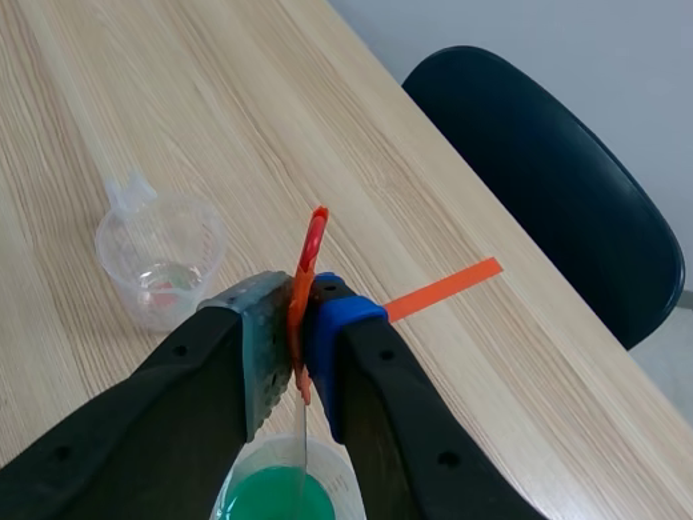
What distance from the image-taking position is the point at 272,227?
52.2 centimetres

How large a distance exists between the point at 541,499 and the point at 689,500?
0.15m

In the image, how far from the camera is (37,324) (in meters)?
0.42

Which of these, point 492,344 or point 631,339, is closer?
point 492,344

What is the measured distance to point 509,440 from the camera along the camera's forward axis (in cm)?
44.9

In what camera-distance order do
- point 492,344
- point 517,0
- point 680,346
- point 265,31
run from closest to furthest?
point 492,344 < point 265,31 < point 517,0 < point 680,346

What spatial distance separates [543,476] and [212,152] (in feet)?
1.47

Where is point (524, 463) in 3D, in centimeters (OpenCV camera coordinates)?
(15.3, 17.5, 44.0)

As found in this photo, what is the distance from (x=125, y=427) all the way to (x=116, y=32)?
682 millimetres

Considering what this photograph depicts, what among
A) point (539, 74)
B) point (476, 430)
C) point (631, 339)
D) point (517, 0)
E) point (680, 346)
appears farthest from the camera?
point (680, 346)

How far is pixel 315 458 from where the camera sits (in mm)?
404

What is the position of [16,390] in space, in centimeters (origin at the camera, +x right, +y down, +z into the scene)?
(-24.9, 9.8, 38.5)

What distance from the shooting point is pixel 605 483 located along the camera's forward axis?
0.45 m

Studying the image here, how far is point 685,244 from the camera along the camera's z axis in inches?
52.45

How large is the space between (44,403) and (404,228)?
0.36 m

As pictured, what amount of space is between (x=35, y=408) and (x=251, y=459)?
165mm

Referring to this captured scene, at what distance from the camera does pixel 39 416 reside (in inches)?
14.90

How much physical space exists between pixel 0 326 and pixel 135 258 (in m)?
0.12

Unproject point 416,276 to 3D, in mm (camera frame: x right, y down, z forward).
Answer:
(70, 17, 527)

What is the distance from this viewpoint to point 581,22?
2.957 feet

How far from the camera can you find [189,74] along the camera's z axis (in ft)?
2.03

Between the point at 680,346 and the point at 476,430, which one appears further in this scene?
the point at 680,346

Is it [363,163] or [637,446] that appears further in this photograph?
[363,163]
